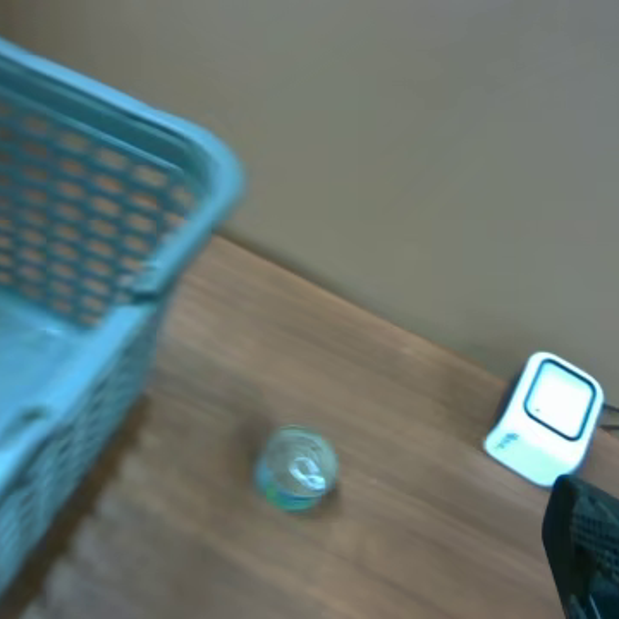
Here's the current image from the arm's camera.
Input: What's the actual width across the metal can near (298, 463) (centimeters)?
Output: Maybe 7.8 cm.
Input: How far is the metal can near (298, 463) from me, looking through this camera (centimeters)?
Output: Around 53.4 cm.
